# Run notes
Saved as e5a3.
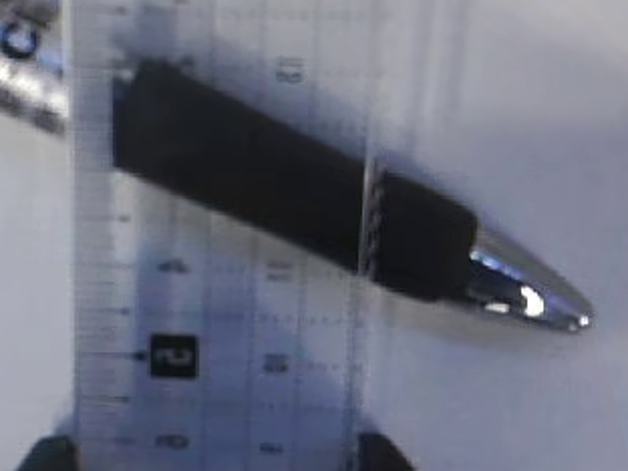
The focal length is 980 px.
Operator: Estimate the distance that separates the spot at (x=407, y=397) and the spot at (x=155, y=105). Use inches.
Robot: 1.8
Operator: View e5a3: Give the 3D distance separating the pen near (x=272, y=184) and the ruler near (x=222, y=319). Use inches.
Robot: 0.6
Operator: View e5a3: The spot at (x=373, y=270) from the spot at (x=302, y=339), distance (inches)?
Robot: 0.4
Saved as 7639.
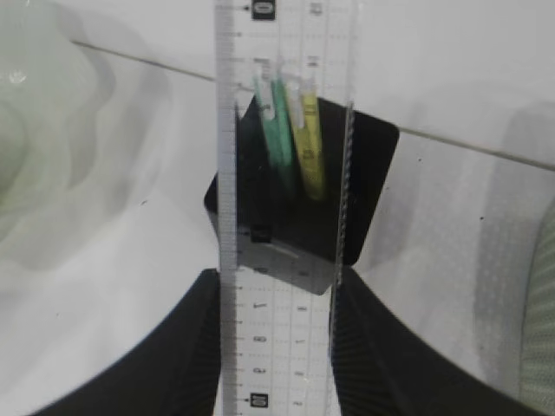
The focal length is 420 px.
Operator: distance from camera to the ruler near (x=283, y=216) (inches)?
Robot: 4.1
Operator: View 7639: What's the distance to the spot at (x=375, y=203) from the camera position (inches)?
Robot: 7.7
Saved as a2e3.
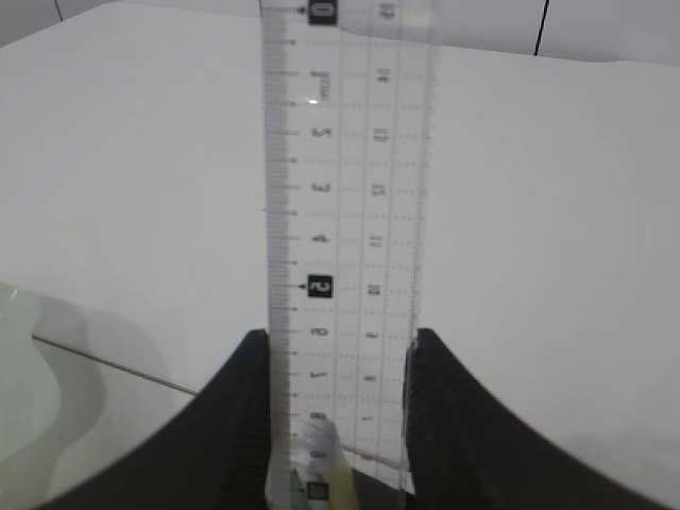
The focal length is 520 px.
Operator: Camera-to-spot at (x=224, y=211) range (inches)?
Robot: 16.9
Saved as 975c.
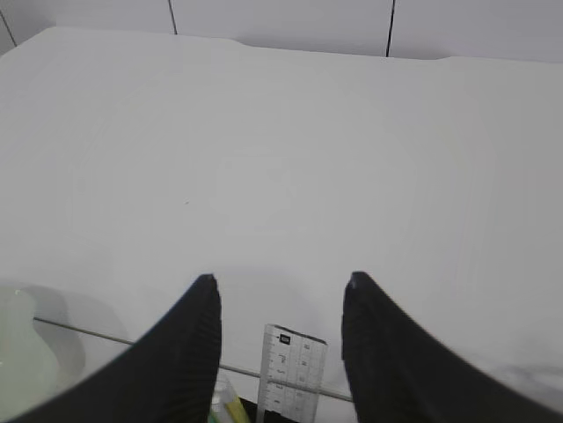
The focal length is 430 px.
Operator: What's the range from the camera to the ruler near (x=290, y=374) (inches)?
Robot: 8.5
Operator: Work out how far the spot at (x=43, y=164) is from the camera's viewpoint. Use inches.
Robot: 22.1
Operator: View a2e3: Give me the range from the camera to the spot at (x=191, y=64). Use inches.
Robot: 26.5
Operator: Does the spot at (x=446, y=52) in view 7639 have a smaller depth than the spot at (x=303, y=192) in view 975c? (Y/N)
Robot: Y
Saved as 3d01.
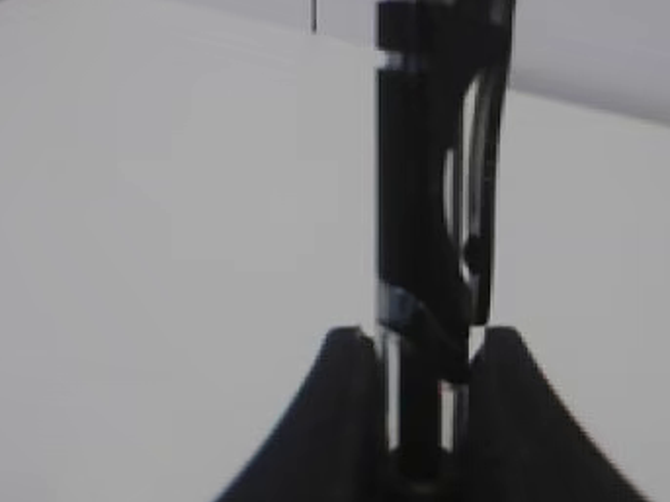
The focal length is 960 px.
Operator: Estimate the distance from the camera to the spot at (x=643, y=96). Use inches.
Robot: 30.1
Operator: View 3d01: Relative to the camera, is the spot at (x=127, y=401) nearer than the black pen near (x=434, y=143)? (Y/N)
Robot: N
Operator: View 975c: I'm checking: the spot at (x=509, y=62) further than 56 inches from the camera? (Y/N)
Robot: N
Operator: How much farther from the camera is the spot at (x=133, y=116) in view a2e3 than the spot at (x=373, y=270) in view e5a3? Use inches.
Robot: 18.2
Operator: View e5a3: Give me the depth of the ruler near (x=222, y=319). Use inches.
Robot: 4.0
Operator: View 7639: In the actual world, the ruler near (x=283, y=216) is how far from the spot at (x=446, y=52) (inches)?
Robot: 11.9
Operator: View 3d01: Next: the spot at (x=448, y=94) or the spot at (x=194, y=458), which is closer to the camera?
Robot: spot at (x=448, y=94)
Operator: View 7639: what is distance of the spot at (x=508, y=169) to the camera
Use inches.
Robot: 12.3
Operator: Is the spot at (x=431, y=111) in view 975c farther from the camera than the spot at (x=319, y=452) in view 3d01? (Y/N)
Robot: Y
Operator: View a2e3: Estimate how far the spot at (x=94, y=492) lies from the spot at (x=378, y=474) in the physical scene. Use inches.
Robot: 2.9
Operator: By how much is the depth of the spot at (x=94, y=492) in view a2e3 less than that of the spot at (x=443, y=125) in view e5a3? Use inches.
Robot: 1.8
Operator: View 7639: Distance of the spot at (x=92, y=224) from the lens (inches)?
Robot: 11.5
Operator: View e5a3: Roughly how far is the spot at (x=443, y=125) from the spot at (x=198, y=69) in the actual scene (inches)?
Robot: 1.1
